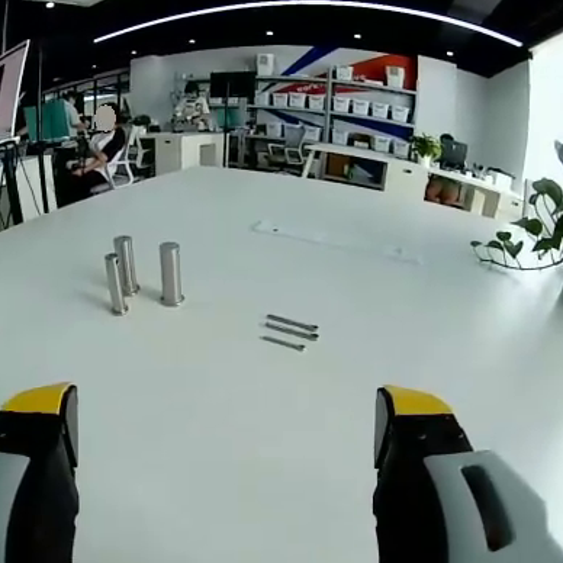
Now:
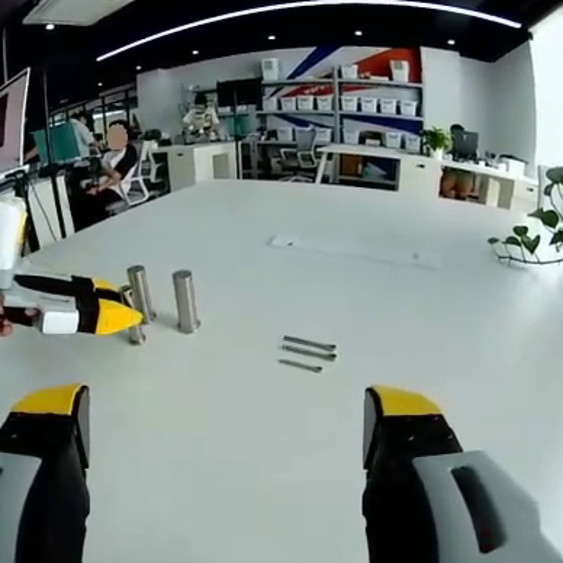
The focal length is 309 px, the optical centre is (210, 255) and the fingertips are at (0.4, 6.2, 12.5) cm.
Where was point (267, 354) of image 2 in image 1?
[250, 331]
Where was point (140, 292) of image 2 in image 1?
[125, 263]
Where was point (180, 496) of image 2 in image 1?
[163, 471]
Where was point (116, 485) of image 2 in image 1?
[101, 462]
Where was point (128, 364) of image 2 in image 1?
[110, 336]
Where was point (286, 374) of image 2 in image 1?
[269, 351]
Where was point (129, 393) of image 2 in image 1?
[113, 366]
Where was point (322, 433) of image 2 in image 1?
[305, 410]
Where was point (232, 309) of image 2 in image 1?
[216, 287]
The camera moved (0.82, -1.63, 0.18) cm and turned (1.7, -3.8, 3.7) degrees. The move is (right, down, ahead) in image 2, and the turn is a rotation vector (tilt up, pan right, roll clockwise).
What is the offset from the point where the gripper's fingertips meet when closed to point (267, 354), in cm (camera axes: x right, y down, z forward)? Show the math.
In image 1: (250, 331)
Lens distortion: too large to triangulate
Depth by eye ≈ 27.6 cm
Right of the camera ≈ 5.4 cm
Down from the camera ≈ 9.4 cm
From the fingertips = (right, down, depth) − fingertips = (5.4, 9.4, 27.6) − (0.4, 6.2, 12.5) = (5.0, 3.2, 15.1) cm
Is that point where the fingertips would close? no
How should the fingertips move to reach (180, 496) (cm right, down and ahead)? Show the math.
In image 1: (163, 471)
Lens distortion: large, but it has little effect on this depth
Without the rotation = (163, 471) rotated by (-1.7, 3.8, -3.7) degrees = (197, 485)
Disparity in x = 197 − 180 = 17 px
Pixels from centre = 197 − 210 = -13 px
Depth = (focal length × move right − pixels from centre × move ahead) / disparity = (309 × 0.82 − (-13) × 0.18) / 17 = (253.38 − (-2.34)) / 17 = 255.72 / 17 = 15.0 cm
Right of the camera ≈ -1.9 cm
Down from the camera ≈ 15.3 cm
From the fingertips = (right, down, depth) − fingertips = (-1.9, 15.3, 15.0) − (0.4, 6.2, 12.5) = (-2.3, 9.1, 2.5) cm
Is that point where the fingertips would close? no
